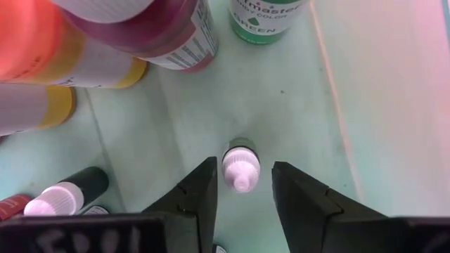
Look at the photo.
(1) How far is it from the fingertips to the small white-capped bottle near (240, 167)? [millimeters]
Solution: 15 millimeters.
